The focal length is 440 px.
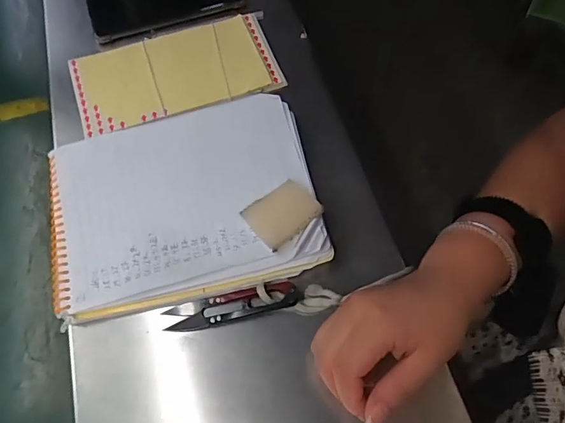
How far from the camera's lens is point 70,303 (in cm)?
33.0

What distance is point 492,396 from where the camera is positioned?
40.2cm

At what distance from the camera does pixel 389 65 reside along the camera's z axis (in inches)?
56.35

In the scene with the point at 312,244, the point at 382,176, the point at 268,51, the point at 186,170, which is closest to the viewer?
the point at 312,244

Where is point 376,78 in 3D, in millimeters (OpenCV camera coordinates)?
(307, -435, 1436)

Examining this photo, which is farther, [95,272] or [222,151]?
[222,151]

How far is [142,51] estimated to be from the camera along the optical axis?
0.45 m

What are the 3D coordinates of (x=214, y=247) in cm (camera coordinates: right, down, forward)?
(-5.4, 2.9, 35.2)

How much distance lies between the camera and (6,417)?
13.13 inches

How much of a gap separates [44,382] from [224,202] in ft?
0.66

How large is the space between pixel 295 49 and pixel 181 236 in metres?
0.23

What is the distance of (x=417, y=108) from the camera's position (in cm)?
145.3

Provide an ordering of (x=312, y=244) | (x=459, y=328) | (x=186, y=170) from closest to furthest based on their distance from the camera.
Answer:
(x=459, y=328)
(x=312, y=244)
(x=186, y=170)

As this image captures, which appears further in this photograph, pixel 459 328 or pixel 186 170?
pixel 186 170

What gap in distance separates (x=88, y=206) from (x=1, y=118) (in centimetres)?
17.8

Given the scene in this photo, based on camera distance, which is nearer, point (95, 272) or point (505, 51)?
point (95, 272)

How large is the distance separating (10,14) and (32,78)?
0.394 ft

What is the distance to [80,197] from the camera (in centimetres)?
36.8

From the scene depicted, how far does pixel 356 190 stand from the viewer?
0.39 m

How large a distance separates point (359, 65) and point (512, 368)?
118.4 centimetres

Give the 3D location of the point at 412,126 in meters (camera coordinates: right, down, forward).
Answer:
(0.433, -0.284, 1.461)

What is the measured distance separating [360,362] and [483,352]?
9.19 inches

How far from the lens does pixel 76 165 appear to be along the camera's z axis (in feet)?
1.24
